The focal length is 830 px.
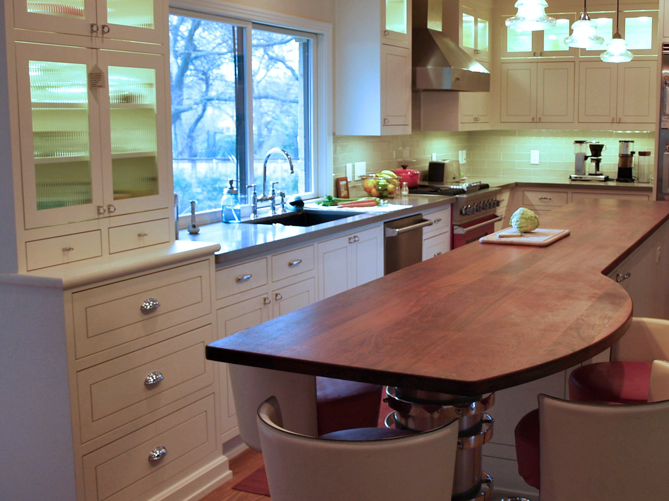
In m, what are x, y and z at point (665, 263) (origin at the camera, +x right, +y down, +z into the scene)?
(2.07, 0.08, 5.00)

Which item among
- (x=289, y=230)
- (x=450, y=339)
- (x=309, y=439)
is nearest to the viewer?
(x=309, y=439)

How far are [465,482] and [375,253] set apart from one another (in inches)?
101

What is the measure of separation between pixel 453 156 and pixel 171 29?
368 cm

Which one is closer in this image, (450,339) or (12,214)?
(450,339)

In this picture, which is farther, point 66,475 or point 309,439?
point 66,475

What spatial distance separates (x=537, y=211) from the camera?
7.13 m

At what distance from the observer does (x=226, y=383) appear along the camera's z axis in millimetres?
3471

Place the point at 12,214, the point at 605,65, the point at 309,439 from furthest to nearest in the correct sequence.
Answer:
the point at 605,65
the point at 12,214
the point at 309,439

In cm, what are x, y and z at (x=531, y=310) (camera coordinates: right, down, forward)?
(57, 17, 236)

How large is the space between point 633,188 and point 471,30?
188 centimetres

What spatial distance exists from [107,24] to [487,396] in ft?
5.86

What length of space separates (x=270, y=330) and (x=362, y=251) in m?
2.47

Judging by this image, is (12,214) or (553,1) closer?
(12,214)

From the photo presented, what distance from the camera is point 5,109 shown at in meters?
2.64

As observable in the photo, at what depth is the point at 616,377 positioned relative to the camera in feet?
7.58

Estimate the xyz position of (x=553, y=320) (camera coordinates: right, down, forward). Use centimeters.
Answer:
(60, 19, 222)

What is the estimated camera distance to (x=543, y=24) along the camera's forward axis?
3.35 m

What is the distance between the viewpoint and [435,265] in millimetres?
3141

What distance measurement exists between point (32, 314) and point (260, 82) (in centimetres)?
253

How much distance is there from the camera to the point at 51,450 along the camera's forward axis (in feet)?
9.16

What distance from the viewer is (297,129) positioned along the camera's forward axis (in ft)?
17.5

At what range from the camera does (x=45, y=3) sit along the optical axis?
2.72 m
